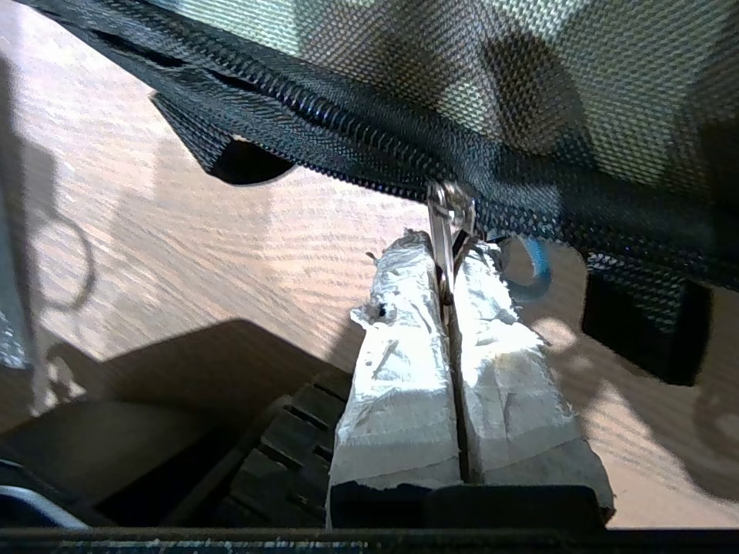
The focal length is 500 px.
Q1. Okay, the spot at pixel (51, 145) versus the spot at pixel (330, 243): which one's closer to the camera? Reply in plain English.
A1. I'd say the spot at pixel (330, 243).

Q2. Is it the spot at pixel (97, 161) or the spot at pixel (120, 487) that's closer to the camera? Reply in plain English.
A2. Pretty sure it's the spot at pixel (120, 487).

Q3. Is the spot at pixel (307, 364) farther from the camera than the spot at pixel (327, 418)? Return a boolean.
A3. True

